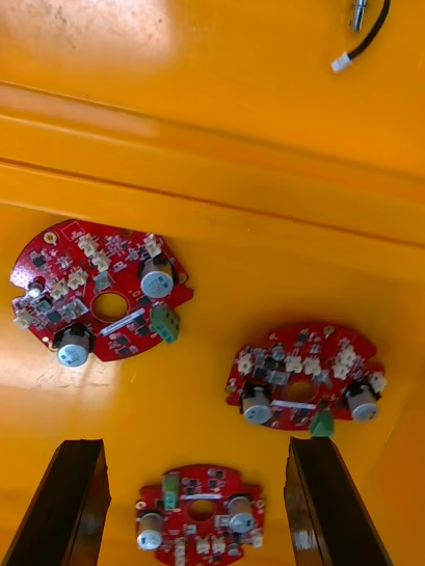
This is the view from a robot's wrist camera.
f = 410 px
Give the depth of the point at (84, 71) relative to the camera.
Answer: 0.180 m
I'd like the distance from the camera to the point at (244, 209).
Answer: 0.146 m
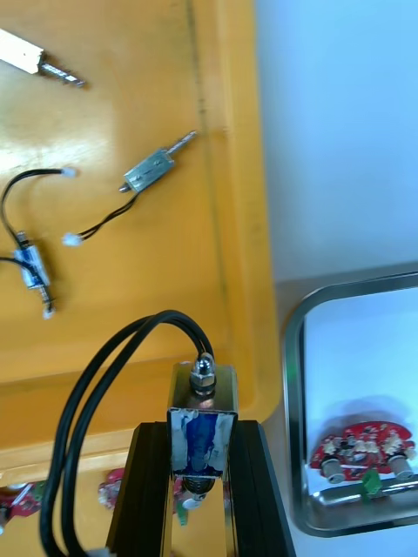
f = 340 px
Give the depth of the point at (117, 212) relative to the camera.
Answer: 0.230 m
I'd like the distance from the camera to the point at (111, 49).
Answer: 0.201 m
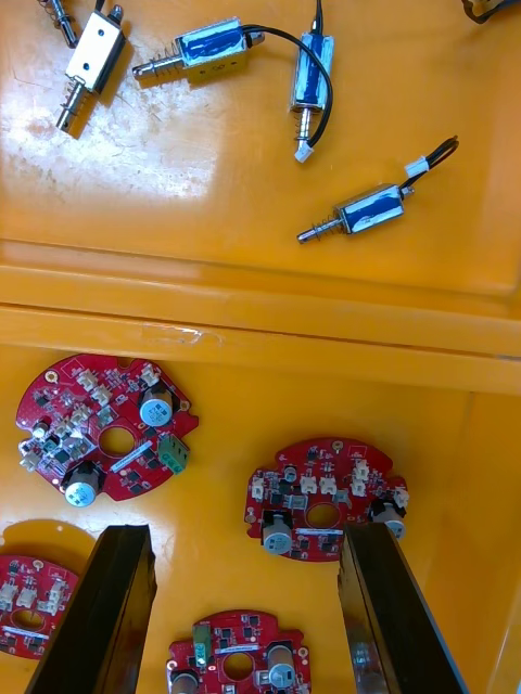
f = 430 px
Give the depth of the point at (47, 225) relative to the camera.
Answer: 0.215 m
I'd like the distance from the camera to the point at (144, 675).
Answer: 0.276 m
